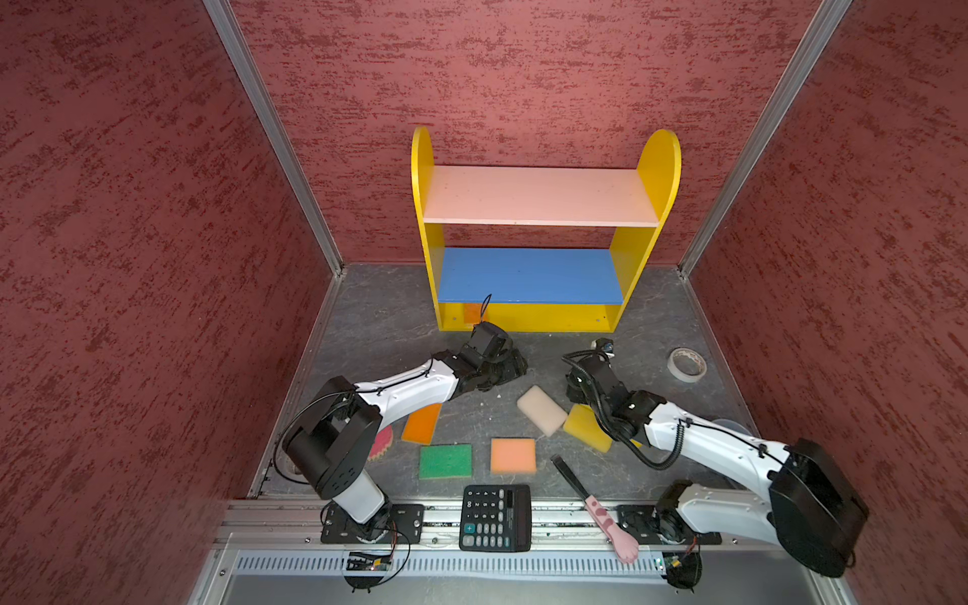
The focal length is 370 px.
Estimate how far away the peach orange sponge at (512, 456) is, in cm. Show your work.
Physical span ≈ 10.7 cm
Edges: (489, 456), (536, 456)
Span in the image = 536 - 489 = 47 px
Depth = focal length × physical span / span in the image = 370 × 10.7 / 47 = 84.2 cm
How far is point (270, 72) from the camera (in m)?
0.823
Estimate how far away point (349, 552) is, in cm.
72.6
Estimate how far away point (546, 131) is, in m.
0.909
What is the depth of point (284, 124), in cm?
91.0
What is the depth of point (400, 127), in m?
0.898
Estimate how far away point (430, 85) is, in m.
0.831
